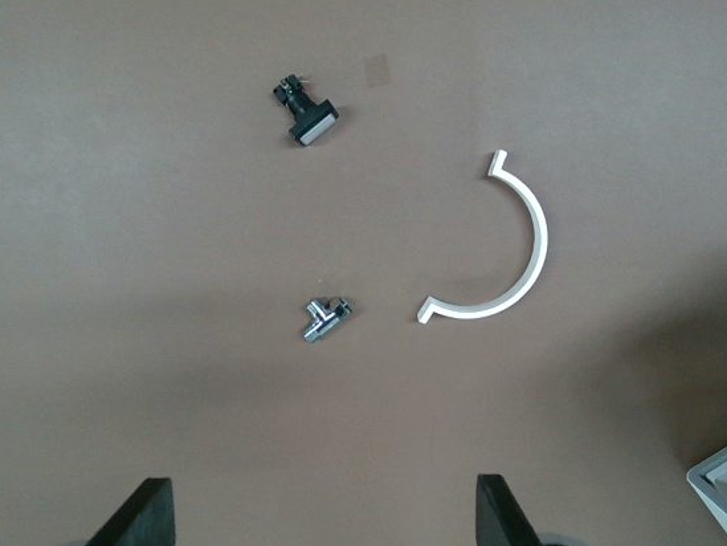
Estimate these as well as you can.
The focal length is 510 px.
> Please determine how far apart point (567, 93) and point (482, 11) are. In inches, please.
4.6 inches
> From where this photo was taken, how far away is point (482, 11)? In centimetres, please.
51.2 centimetres
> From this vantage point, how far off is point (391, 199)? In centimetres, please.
54.4 centimetres
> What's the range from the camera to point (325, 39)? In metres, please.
0.520 metres
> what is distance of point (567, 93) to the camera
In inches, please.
20.6 inches
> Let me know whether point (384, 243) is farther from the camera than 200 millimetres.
yes
